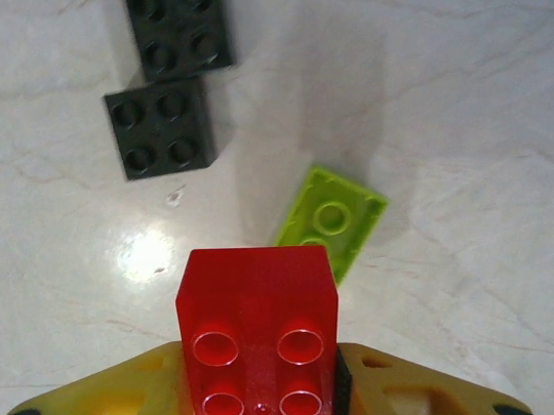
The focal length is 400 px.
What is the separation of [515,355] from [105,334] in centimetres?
19.3

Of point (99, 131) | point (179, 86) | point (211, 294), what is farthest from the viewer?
point (99, 131)

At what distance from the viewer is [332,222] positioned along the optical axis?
15.8 centimetres

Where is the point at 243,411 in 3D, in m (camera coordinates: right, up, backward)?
(-0.007, -0.044, -0.085)

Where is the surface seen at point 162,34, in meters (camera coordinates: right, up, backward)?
(-0.037, 0.056, -0.129)

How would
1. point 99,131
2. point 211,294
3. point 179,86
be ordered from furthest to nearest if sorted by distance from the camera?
point 99,131, point 179,86, point 211,294

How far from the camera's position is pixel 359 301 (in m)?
0.18

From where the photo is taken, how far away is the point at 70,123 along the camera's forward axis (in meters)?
0.16

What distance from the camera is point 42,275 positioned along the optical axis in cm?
18.2

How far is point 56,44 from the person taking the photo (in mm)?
151

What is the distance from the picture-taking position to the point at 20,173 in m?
0.17

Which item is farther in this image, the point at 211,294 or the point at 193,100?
the point at 193,100

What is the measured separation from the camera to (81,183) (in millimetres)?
168

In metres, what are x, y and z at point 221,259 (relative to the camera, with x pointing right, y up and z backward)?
(-0.012, -0.011, -0.086)

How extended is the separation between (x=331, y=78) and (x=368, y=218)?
55mm

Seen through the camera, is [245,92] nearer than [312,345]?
No

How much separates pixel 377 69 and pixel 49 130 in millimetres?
132

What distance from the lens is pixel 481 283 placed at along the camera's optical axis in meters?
0.18

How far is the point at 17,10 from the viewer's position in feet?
0.48

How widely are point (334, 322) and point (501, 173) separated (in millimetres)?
119

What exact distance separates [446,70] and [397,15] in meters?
0.03

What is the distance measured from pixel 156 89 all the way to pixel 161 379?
98mm

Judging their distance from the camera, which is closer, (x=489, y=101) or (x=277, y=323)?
(x=277, y=323)
